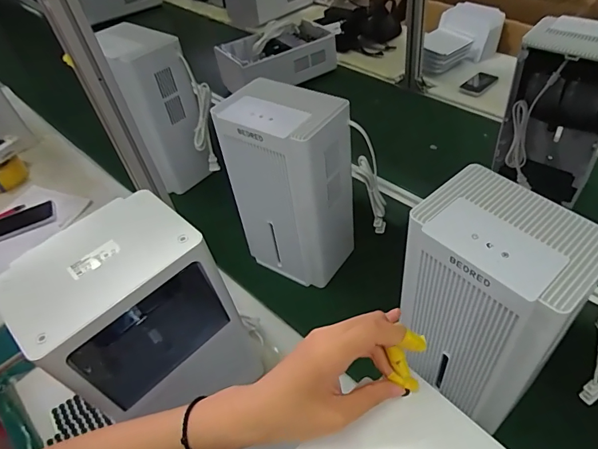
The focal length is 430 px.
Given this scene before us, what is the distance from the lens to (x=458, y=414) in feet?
1.03

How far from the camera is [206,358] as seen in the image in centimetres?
58.4

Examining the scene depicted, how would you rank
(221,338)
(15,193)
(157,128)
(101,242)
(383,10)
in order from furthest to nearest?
(383,10) → (15,193) → (157,128) → (221,338) → (101,242)

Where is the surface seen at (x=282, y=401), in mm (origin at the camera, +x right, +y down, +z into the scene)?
(-11, 125, 304)

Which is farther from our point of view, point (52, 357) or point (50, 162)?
point (50, 162)

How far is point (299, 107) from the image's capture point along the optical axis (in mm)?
685

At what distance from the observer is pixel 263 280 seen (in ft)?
3.73

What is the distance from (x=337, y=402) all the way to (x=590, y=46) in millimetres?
795

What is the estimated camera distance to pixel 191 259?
48.5 centimetres

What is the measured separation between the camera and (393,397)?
1.066 feet

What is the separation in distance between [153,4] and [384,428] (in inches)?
92.33

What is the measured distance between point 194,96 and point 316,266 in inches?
18.82

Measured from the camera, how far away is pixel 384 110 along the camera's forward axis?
4.175ft

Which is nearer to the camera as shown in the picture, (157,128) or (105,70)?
(105,70)

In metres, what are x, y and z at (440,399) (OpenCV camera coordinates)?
(0.110, 0.136, 0.324)

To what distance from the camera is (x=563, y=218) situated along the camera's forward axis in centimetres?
44.5

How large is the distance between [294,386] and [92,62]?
2.010ft

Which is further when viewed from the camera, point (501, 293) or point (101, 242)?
point (101, 242)

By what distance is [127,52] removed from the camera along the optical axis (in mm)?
907

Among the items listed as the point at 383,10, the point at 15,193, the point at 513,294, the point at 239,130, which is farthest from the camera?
the point at 383,10

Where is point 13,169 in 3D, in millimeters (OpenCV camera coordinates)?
(-733, -143, 1177)

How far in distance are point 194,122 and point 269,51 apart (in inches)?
21.66

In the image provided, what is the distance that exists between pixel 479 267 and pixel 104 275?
0.40 meters
